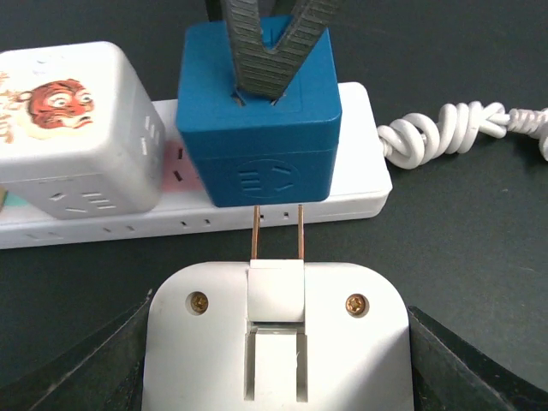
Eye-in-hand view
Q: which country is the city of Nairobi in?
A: Kenya
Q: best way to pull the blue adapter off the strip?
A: Grip its sides, pull straight up
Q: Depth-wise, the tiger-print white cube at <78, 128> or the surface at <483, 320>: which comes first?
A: Looks like the tiger-print white cube at <78, 128>.
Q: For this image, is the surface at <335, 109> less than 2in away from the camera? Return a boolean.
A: False
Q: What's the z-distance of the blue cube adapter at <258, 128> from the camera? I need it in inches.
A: Its depth is about 5in.
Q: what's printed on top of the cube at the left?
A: It has an orange tiger face printed on it.
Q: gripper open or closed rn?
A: It's hard to say, since the jaws aren't clearly visible in this view.
